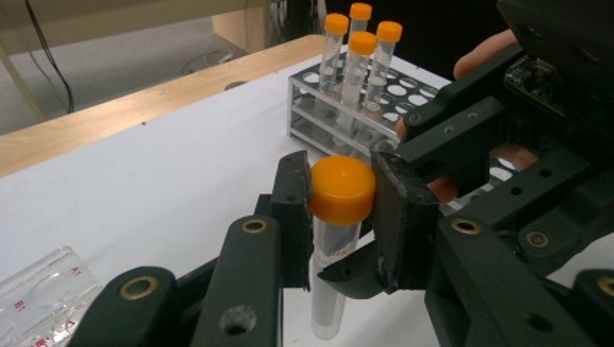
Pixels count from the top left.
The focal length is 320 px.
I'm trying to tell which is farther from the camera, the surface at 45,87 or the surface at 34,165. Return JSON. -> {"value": "surface at 45,87"}
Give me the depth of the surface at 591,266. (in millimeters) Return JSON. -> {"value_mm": 257}
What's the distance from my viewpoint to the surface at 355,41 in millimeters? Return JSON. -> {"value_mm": 245}
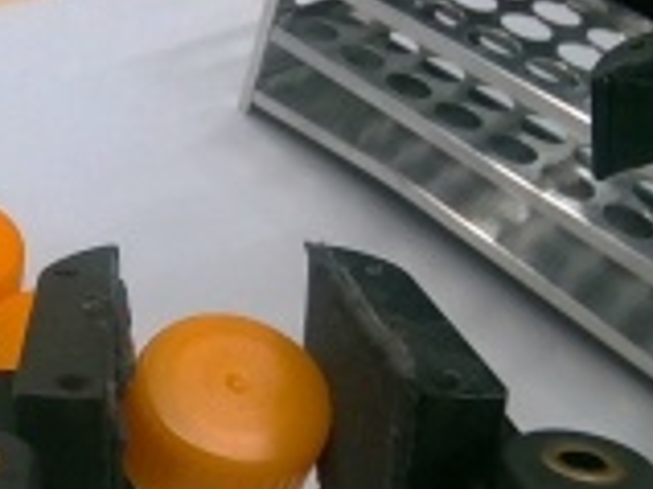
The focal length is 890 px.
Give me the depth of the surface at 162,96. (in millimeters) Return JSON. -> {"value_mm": 390}
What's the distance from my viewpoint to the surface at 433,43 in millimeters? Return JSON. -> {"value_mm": 332}
